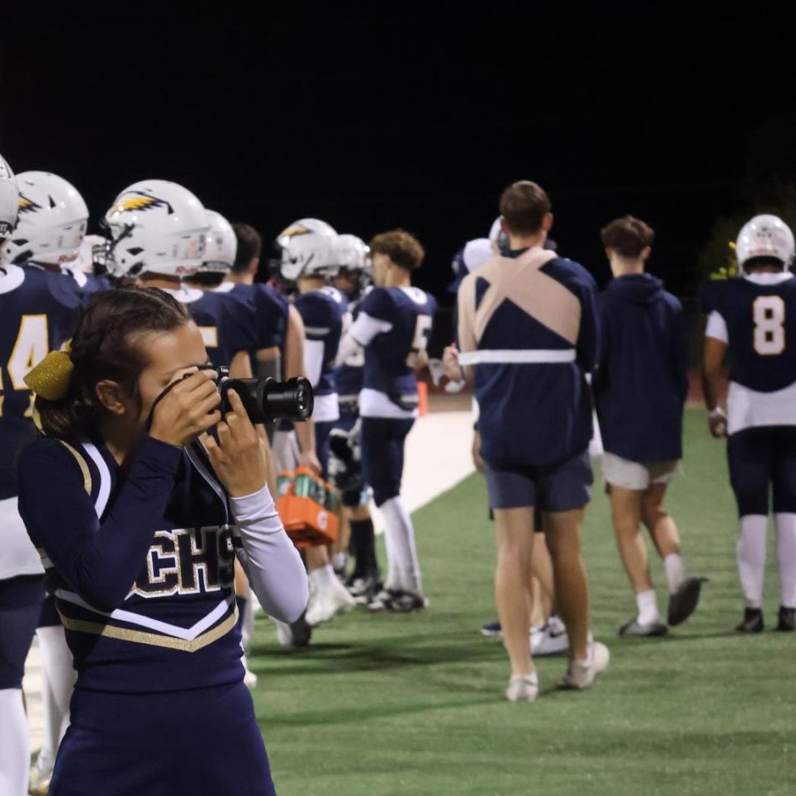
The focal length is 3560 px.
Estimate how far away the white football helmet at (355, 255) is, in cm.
2261.7
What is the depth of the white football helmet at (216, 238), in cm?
1471.9
